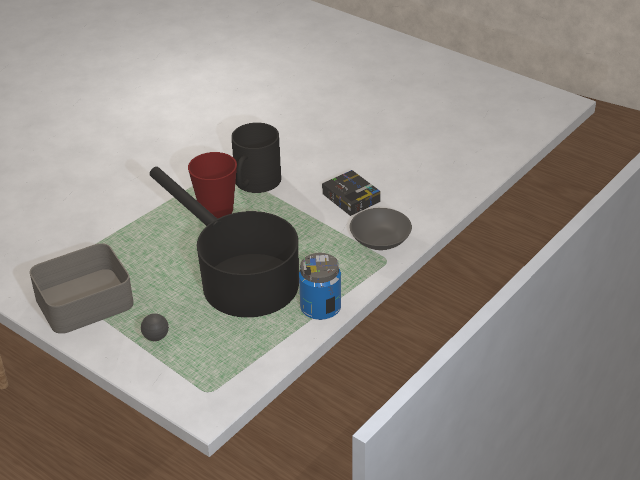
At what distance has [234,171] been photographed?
2091mm

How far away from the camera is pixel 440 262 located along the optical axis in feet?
11.48

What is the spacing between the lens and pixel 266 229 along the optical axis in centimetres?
201.8

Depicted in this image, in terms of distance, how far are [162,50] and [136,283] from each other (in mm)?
809

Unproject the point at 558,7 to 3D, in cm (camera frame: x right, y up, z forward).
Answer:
(83.3, 81.2, 406.1)

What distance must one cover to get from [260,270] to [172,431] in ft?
1.20

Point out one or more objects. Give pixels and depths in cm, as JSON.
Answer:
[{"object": "bin", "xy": [81, 288], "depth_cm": 199.5}, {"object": "pot", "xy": [242, 254], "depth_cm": 205.4}]

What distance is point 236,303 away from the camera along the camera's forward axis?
191.5 cm

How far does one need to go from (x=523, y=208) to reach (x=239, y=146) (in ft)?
5.71

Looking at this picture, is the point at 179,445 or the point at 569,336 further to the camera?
the point at 179,445

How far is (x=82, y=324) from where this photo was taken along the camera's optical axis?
6.299ft

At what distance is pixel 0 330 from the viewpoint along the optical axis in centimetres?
330.7

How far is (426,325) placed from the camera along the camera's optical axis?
328.4 cm

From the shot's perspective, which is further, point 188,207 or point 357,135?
point 357,135

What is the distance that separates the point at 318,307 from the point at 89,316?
14.90 inches

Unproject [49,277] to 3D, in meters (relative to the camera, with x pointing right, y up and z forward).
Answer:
(-0.462, -0.064, 1.986)

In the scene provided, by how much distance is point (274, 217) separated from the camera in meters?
1.99
